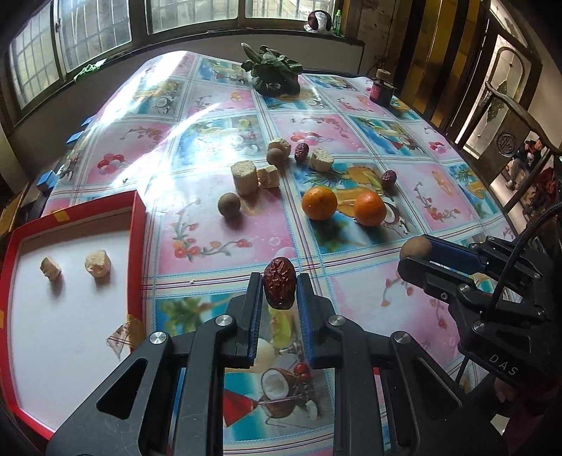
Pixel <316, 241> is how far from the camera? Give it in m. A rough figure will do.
Roughly 0.20 meters.

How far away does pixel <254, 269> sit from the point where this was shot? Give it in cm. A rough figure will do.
18 centimeters from the camera.

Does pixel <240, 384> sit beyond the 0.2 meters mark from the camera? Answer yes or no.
no

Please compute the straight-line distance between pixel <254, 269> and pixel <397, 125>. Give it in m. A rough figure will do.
Approximately 0.43 meters.

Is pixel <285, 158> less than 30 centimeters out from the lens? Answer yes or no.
yes

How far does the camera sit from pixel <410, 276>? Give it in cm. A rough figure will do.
The camera is 12 centimeters from pixel <410, 276>.

